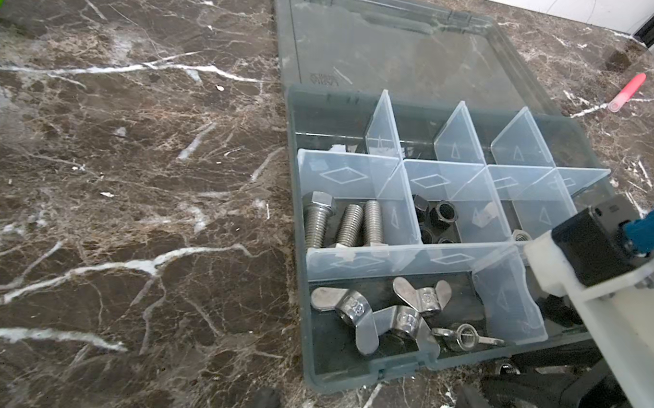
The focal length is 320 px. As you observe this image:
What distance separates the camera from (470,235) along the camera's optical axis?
0.845ft

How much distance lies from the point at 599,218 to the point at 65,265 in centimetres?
29.1

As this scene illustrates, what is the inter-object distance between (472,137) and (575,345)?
15.9cm

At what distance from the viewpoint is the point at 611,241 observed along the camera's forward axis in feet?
0.418

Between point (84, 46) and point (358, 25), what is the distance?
260mm

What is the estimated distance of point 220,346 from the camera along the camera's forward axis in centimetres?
20.5

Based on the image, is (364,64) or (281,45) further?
(364,64)

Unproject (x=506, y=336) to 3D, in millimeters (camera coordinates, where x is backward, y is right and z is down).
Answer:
(-214, 129, 89)

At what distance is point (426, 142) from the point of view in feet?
1.036

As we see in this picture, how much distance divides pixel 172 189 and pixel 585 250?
257 mm

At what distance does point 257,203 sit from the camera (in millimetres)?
256

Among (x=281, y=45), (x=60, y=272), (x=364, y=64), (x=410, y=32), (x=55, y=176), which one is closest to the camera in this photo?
(x=60, y=272)

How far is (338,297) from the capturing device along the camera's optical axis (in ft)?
0.719

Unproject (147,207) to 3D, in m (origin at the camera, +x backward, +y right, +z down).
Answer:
(-0.239, -0.121, 0.003)

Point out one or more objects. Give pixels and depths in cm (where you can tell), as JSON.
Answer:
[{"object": "clear lid", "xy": [397, 50]}, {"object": "organizer box", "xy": [358, 377], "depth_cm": 16.3}]

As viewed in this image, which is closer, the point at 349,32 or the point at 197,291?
the point at 197,291

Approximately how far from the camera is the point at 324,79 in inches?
12.52

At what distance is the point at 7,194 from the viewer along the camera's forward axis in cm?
22.8
